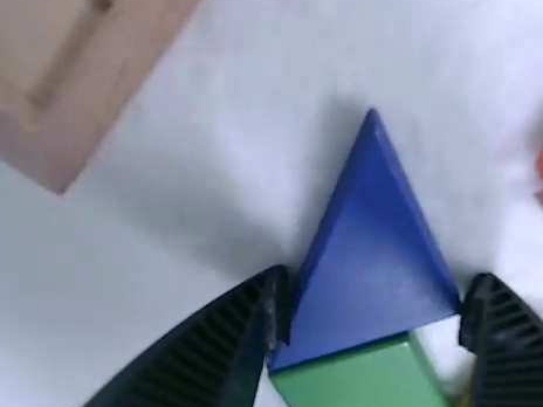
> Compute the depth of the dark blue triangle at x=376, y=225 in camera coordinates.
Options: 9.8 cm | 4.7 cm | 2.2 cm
9.8 cm
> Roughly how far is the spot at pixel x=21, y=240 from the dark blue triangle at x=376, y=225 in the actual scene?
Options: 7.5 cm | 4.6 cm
7.5 cm
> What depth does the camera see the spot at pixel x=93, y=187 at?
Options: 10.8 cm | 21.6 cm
10.8 cm
